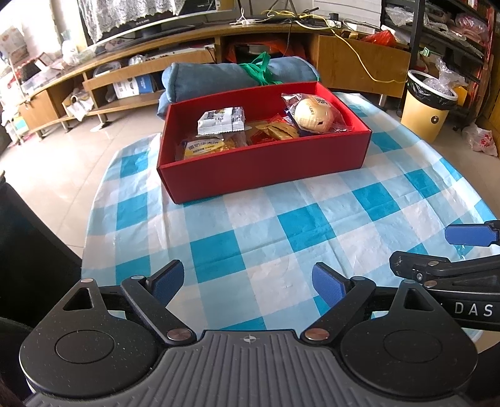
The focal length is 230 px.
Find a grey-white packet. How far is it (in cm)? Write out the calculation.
Location: (220, 121)
Endpoints: (197, 124), (245, 117)
Apparent size = √((245 - 197)² + (124 - 117)²) = 49 px
Actual size ≈ 6.0 cm
Depth = focal length × actual size / apparent size = 230 × 6.0 / 49 = 28.2 cm
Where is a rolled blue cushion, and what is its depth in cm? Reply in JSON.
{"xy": [218, 78], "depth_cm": 41.4}
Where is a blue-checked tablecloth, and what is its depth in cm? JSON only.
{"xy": [281, 238], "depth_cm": 27.0}
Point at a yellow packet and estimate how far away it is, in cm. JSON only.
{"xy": [203, 147], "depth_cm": 30.4}
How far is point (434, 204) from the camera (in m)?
0.277
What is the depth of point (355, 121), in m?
0.299
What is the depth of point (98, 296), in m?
0.072
